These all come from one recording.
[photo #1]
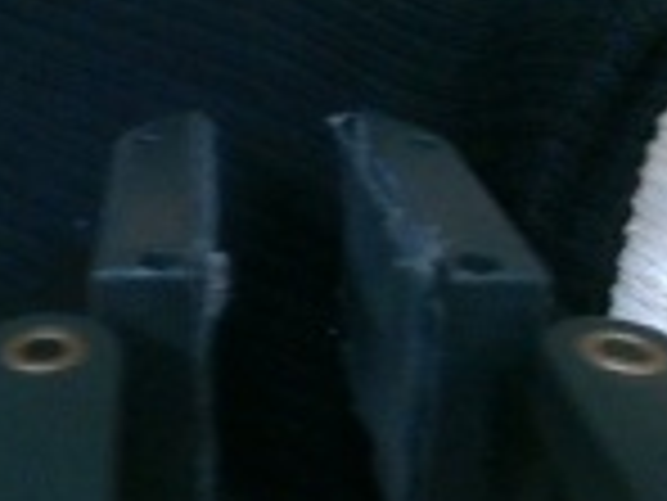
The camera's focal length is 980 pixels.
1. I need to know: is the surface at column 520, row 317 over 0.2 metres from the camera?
no
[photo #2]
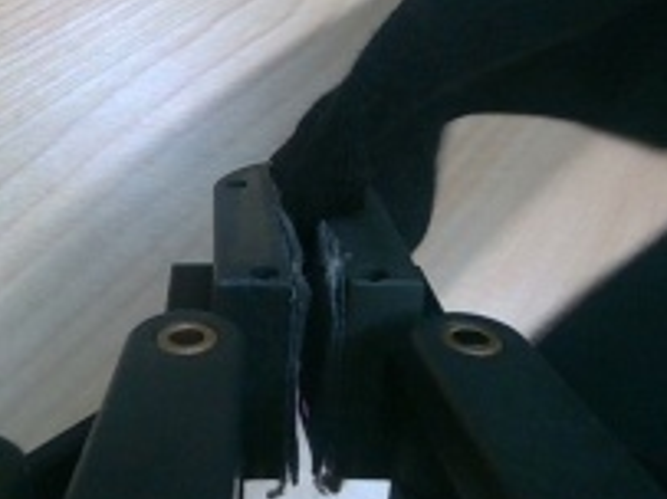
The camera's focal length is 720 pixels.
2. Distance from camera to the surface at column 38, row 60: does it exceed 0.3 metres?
no
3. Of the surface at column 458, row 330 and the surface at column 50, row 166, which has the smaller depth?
the surface at column 458, row 330
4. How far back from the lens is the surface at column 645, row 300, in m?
0.185 metres
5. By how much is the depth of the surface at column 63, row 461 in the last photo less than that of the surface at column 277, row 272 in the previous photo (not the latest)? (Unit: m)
0.031 metres
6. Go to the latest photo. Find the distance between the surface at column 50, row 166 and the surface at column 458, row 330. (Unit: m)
0.101 metres
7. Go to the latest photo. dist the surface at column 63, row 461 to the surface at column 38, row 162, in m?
0.093 metres
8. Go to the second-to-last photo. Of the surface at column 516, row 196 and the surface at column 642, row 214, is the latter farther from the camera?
yes
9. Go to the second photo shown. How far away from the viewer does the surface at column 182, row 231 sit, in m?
0.149 metres
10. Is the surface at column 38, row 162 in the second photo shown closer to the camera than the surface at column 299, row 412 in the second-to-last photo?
no
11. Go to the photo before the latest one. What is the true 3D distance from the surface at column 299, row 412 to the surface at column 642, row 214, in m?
0.054 metres
